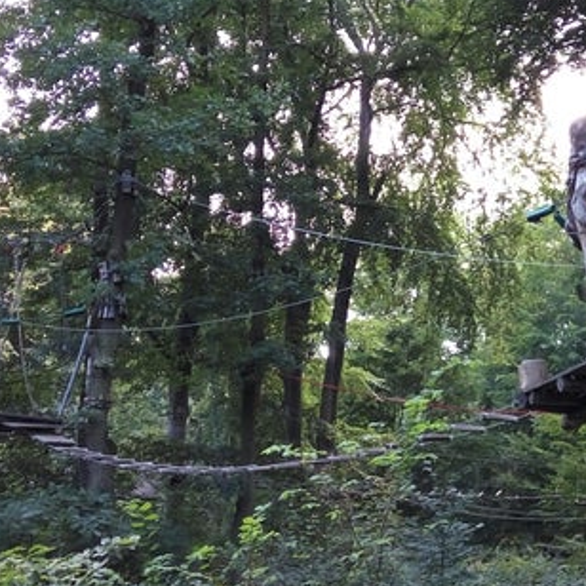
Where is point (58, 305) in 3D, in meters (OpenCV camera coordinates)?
(-3.55, 0.18, 18.08)

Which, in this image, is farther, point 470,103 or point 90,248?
point 470,103

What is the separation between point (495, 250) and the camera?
21.9 meters

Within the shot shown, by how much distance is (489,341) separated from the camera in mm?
24431

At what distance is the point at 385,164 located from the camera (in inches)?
855

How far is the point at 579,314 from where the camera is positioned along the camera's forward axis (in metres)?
26.7

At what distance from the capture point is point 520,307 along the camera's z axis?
23.0 metres

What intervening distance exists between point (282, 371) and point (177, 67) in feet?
17.0

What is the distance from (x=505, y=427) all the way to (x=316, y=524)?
12638 millimetres

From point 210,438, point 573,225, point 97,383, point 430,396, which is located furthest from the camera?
point 210,438

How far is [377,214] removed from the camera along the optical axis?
20.9 meters

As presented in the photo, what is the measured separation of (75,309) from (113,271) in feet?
2.31

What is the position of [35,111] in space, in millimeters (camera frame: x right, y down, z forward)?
(-3538, -2512, 16354)

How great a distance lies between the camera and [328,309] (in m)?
21.7

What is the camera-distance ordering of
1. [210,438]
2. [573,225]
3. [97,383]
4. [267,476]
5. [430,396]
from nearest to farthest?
1. [573,225]
2. [430,396]
3. [97,383]
4. [267,476]
5. [210,438]

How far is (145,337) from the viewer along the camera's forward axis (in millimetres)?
19075

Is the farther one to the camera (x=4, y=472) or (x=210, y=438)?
(x=210, y=438)

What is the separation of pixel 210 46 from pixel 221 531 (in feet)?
26.3

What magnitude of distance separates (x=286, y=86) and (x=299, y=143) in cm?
327

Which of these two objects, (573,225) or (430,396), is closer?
(573,225)

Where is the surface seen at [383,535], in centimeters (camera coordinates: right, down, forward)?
(80, 213, 1027)

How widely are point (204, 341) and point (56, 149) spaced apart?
4557mm

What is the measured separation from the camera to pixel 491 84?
1602 centimetres
